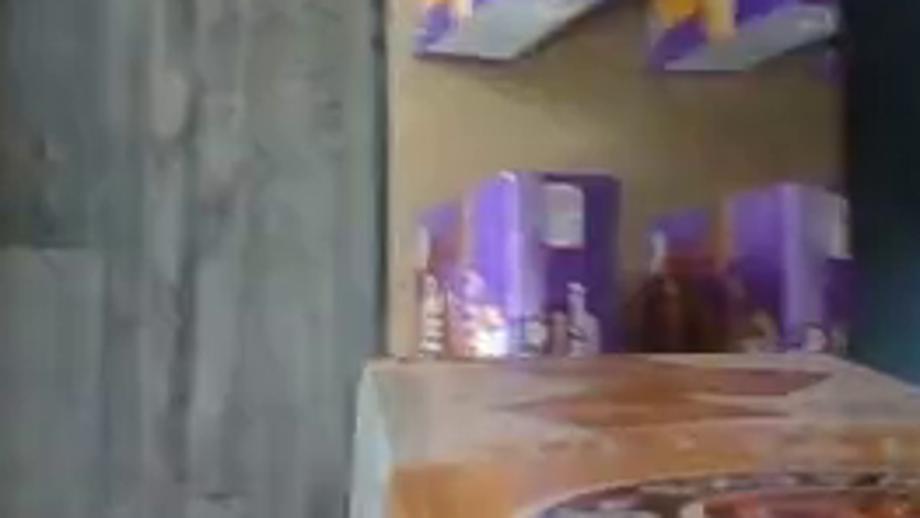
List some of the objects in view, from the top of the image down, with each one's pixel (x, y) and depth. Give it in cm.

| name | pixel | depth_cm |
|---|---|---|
| purple snack box | [540, 243] | 84.3 |
| purple snack box | [788, 271] | 86.7 |

